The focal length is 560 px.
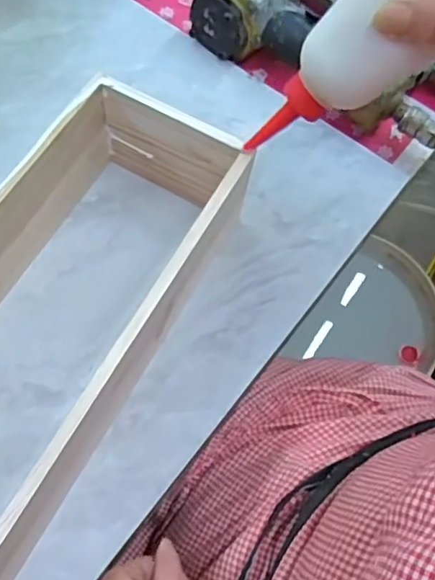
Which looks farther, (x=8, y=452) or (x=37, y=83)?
(x=37, y=83)

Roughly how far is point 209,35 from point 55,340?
309 mm

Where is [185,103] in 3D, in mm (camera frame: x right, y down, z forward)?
(-29, -166, 503)

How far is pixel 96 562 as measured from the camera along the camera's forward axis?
33.9 cm

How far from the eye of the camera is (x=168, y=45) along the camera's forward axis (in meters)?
0.525

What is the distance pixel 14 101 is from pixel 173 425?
31.0 centimetres

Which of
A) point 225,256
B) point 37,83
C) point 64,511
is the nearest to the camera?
point 64,511

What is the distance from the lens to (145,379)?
39.4 centimetres

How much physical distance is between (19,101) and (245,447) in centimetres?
34.7

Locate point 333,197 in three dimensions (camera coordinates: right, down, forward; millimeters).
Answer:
(95, -76, 471)

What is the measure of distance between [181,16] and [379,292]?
1.545ft

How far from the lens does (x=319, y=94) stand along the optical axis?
0.326 m

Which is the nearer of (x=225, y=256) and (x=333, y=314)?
(x=225, y=256)

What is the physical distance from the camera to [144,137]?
0.415m

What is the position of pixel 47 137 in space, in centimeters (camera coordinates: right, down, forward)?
(-11.1, -9.9, 36.1)

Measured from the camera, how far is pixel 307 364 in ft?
1.571

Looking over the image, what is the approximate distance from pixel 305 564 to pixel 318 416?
0.135 m

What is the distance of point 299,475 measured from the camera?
379 mm

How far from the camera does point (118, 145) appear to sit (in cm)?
43.9

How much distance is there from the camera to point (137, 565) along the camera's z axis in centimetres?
33.3

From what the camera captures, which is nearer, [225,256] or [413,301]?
[225,256]

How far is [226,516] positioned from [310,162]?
11.51 inches

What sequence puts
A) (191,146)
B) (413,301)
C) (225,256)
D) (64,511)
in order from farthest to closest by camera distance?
(413,301) > (225,256) > (191,146) > (64,511)
